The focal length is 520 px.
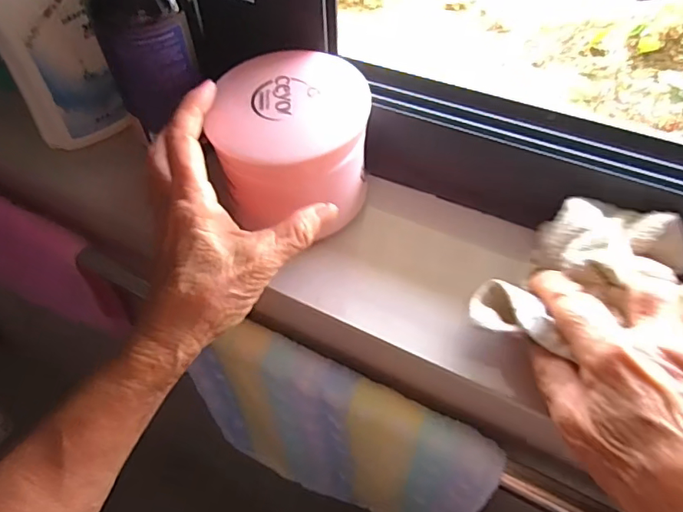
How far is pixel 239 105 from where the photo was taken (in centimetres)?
30.6

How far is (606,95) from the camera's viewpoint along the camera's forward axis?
7.888ft

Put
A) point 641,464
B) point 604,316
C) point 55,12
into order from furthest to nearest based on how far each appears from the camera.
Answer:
point 55,12 > point 604,316 > point 641,464

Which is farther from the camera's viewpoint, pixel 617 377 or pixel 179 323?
pixel 179 323

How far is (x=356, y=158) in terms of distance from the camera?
0.321 meters

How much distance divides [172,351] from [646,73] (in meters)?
2.841

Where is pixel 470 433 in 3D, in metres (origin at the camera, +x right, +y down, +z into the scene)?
(0.073, 0.101, 0.318)

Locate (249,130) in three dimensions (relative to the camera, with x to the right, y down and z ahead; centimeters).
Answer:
(-5.5, -7.5, 29.8)

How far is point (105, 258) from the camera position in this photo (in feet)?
1.342

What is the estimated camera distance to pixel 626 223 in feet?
1.002

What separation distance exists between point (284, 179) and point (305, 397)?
0.469 ft

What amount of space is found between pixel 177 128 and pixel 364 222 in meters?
0.145

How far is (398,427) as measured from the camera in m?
0.324

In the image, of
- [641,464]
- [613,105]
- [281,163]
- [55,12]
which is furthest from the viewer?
[613,105]

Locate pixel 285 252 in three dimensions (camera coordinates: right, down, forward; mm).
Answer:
(-32, -3, 287)

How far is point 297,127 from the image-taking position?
0.975ft

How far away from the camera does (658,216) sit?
301 millimetres

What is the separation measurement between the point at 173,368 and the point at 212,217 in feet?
0.263

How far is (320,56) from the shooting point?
1.071 ft

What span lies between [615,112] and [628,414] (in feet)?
7.806

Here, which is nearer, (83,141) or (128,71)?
(128,71)

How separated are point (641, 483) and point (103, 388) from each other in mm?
244

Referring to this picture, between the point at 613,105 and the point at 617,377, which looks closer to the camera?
the point at 617,377
